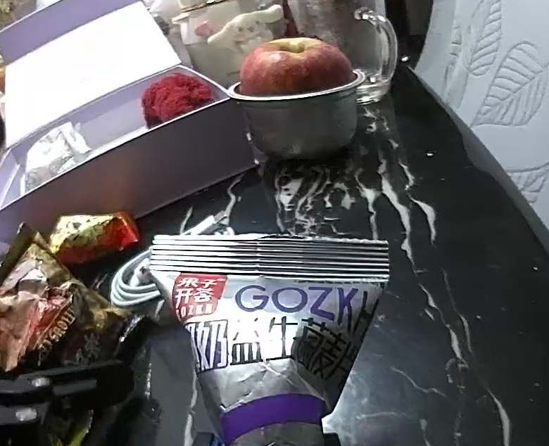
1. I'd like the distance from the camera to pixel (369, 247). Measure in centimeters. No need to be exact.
~12 cm
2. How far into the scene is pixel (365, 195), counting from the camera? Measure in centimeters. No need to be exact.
~26 cm
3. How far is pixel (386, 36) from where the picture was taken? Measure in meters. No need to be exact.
~0.33 m
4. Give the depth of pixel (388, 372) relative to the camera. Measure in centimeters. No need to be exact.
~16 cm
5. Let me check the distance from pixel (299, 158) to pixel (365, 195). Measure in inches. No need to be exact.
~3 in
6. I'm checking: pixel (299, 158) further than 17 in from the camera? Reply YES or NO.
NO
